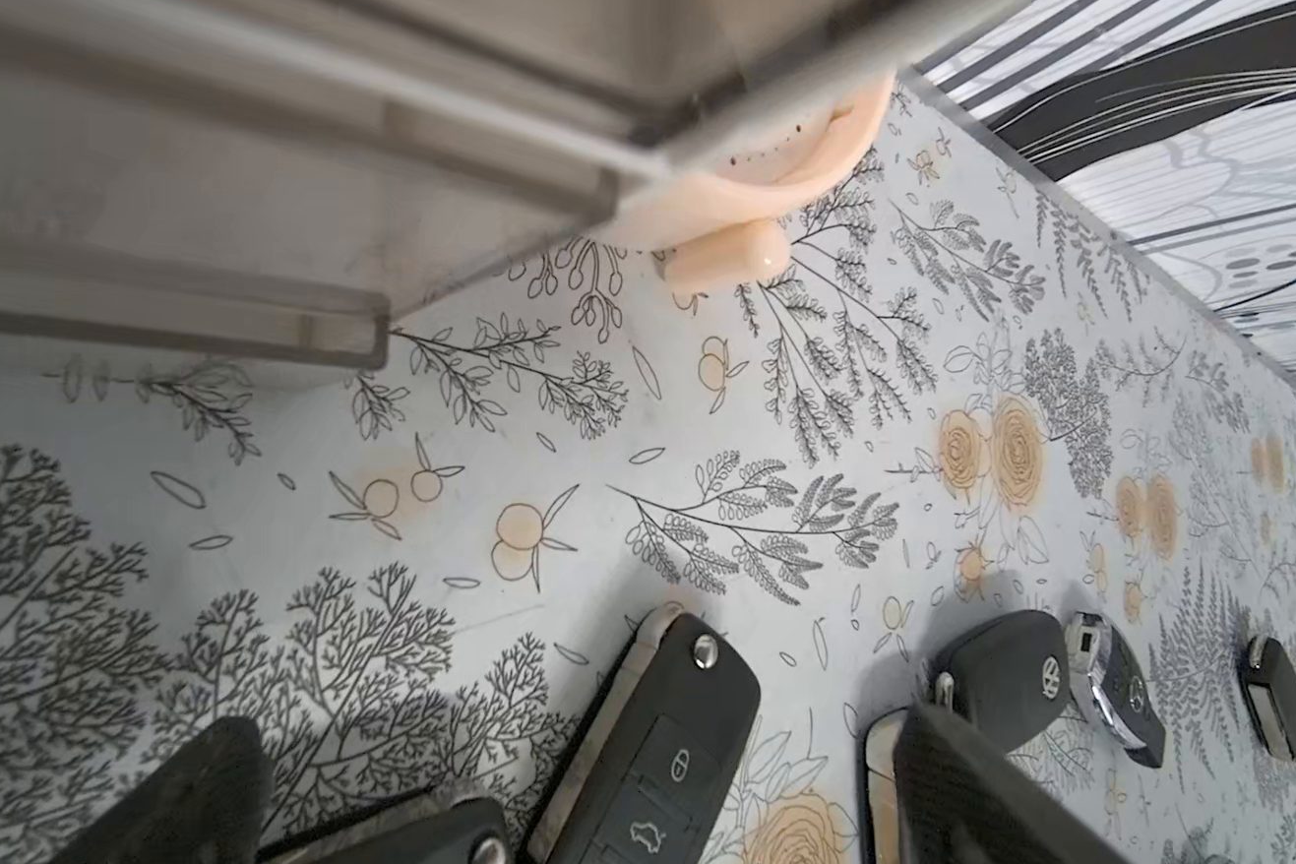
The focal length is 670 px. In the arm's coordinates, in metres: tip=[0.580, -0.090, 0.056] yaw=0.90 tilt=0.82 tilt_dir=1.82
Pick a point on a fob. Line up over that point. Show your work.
Fob: pixel (628, 821)
Where the gripper would land: (450, 668)
Gap right in the image ≈ 0.031 m
Gap up in the image ≈ -0.028 m
Image right, in the arm's axes = (cos(yaw), sin(yaw)) = (cos(0.90), sin(0.90)) = (0.622, 0.783)
Image up, in the arm's axes = (-sin(yaw), cos(yaw)) = (-0.783, 0.622)
Move = gap right × image right + gap up × image up = 0.031 × (0.622, 0.783) + (-0.028) × (-0.783, 0.622) = (0.041, 0.007) m
Target = tip + move = (0.580, -0.090) + (0.041, 0.007) = (0.621, -0.083) m
Distance to move = √(0.041² + 0.007²) = 0.042 m
Lined up before moving (within 0.02 m)? 0.042 ≥ 0.02, so no
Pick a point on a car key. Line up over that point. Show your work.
Car key: pixel (1002, 665)
Where the gripper would land: (450, 668)
Gap right in the image ≈ 0.182 m
Gap up in the image ≈ -0.022 m
Image right, in the arm's axes = (cos(yaw), sin(yaw)) = (cos(0.90), sin(0.90)) = (0.622, 0.783)
Image up, in the arm's axes = (-sin(yaw), cos(yaw)) = (-0.783, 0.622)
Move = gap right × image right + gap up × image up = 0.182 × (0.622, 0.783) + (-0.022) × (-0.783, 0.622) = (0.130, 0.129) m
Target = tip + move = (0.580, -0.090) + (0.130, 0.129) = (0.710, 0.039) m
Distance to move = √(0.130² + 0.129²) = 0.183 m
Lined up before moving (within 0.02 m)? 0.183 ≥ 0.02, so no
